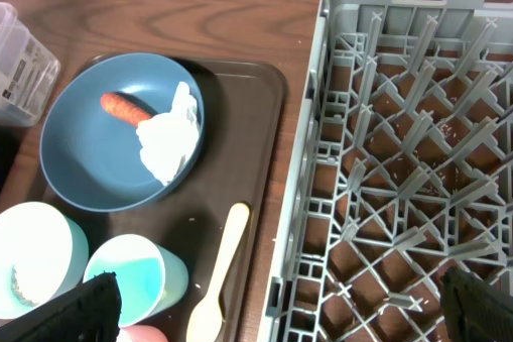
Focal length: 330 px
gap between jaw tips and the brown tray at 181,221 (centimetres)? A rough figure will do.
The gap between the jaw tips and the brown tray at 181,221 is about 31 cm.

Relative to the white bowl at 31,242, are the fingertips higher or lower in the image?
The fingertips are lower in the image.

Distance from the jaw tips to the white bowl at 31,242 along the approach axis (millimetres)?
The forward offset of the white bowl at 31,242 from the gripper's fingertips along the gripper's axis is 247 mm.

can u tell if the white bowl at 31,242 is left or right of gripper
Relative to my fingers, the white bowl at 31,242 is on my left.

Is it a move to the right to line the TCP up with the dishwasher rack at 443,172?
yes

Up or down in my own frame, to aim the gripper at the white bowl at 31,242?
In the tool frame, the vertical direction toward the white bowl at 31,242 is down.

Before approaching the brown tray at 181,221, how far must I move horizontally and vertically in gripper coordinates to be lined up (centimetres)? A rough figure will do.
The alignment correction needed for the brown tray at 181,221 in the tool frame is 11 cm left and 13 cm down.

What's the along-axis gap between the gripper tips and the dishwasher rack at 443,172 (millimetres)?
The remaining forward travel before the fingers are even with the dishwasher rack at 443,172 is 257 mm.

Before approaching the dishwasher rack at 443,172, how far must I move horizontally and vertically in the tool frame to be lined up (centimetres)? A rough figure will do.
The in-plane displacement from the gripper axis to the dishwasher rack at 443,172 amounts to 18 cm right and 7 cm down.

